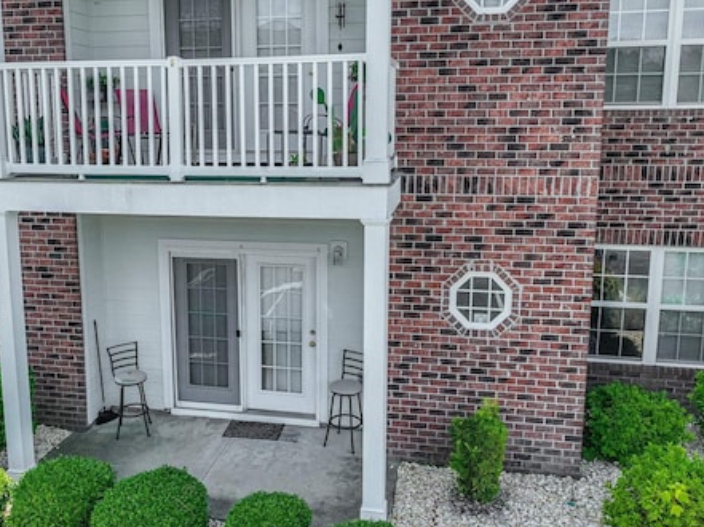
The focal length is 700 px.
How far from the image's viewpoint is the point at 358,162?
6.02 meters

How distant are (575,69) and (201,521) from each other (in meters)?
5.29

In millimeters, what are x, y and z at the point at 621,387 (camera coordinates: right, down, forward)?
(2920, 1341, 7904)

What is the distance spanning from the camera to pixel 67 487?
5853 mm

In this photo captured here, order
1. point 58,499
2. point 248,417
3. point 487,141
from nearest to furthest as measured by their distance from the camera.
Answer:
point 58,499, point 487,141, point 248,417

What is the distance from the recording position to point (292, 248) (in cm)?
812

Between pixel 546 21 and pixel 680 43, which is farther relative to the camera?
pixel 680 43

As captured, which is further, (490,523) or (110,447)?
(110,447)

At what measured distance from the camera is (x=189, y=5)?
7.79m

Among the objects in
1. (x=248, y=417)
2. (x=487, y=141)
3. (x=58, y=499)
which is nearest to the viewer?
(x=58, y=499)

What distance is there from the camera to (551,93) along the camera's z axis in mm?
6819

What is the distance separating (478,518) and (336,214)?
3121mm

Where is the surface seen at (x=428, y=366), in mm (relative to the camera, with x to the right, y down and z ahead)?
(793, 1076, 7449)

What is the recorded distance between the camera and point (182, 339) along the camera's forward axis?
8.59 m

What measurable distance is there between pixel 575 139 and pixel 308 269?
3.22 meters

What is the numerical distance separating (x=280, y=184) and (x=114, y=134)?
6.39ft

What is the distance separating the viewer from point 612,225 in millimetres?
8292

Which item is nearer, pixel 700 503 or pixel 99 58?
pixel 700 503

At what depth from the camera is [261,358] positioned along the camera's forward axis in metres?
8.50

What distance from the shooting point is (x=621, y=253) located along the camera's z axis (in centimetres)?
850

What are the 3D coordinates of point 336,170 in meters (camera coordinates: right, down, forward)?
(-0.14, -0.80, 5.95)

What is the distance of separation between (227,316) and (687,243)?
5377 millimetres

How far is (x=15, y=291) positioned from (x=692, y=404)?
771 centimetres
